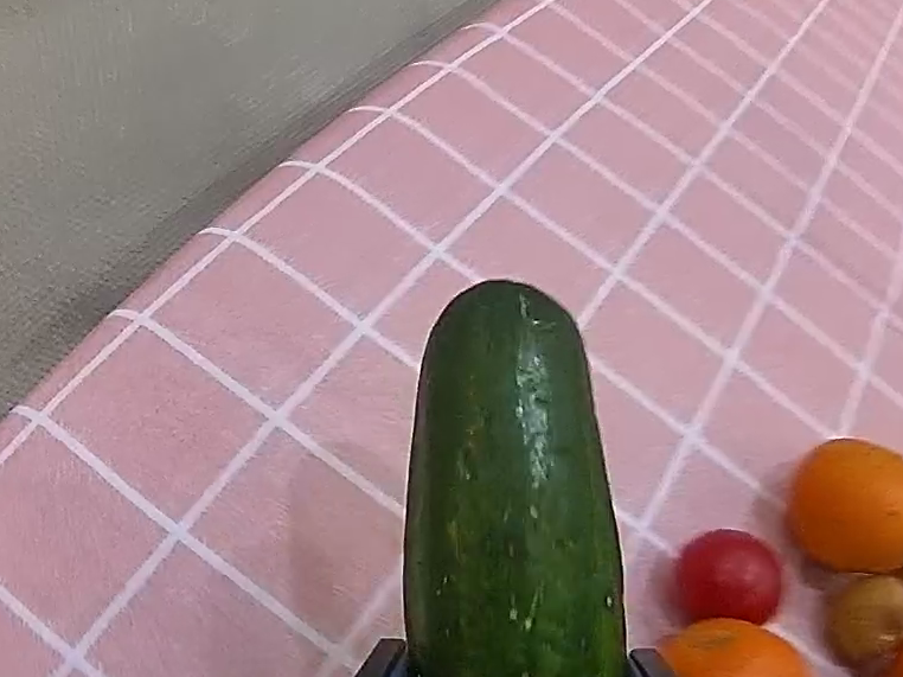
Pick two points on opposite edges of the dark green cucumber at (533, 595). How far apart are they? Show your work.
True size ≈ 3.4 cm
Opposite edges: (405, 598), (624, 593)
Size in pixels = √((624 − 405)² + (598 − 593)²) = 219 px
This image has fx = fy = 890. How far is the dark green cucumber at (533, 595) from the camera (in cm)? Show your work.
Depth = focal length × true size ÷ size in pixels = 890 × 3.4 ÷ 219 = 13.8 cm
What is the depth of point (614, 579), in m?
0.139
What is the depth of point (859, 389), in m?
0.287
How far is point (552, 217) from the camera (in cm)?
26.8
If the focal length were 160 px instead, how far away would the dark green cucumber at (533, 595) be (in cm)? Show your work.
Depth = focal length × true size ÷ size in pixels = 160 × 3.4 ÷ 219 = 2.5 cm
